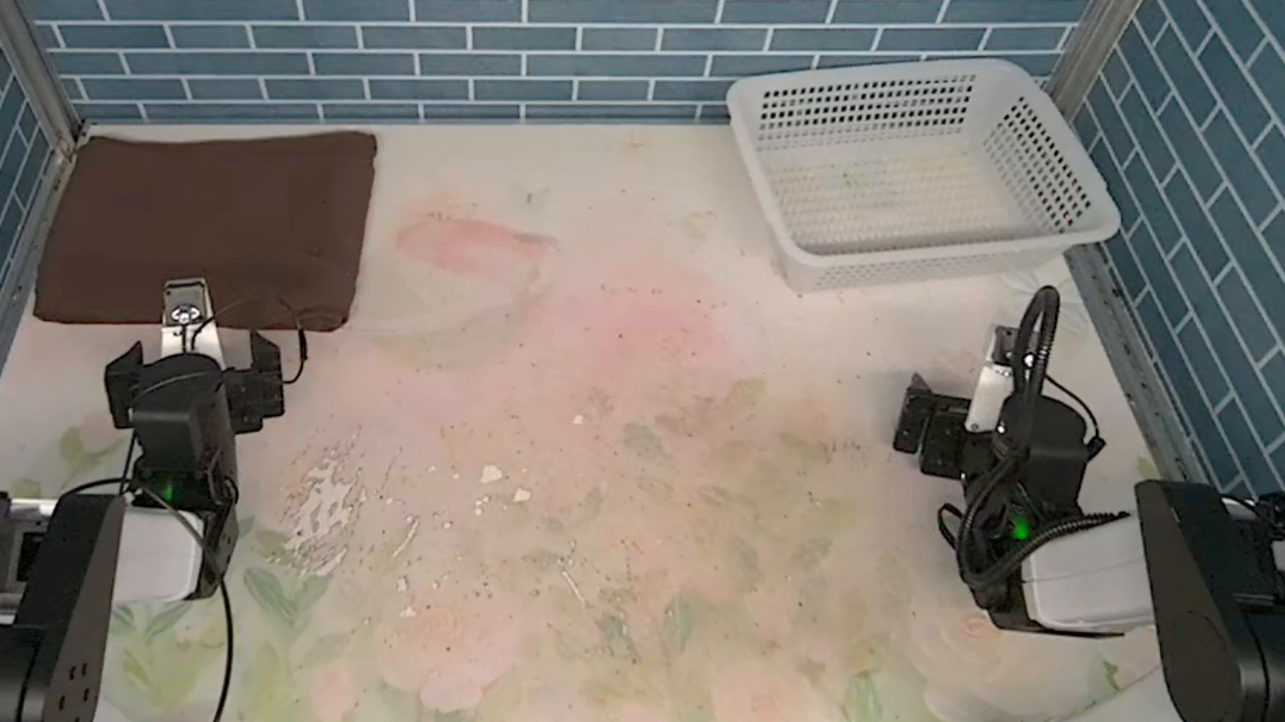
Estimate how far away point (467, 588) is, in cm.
88.3
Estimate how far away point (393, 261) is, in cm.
111.1
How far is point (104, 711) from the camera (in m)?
0.562
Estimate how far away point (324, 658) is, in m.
0.848
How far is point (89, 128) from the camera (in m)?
1.250
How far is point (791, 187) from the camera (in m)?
1.176
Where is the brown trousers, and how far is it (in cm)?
(277, 229), 111.9 cm
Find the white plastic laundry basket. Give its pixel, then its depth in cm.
(860, 174), 118.8 cm
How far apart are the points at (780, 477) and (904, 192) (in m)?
0.398
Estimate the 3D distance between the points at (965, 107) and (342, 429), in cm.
78.6
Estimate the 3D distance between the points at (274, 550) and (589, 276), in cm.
41.7
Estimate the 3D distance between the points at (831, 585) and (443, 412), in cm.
38.1
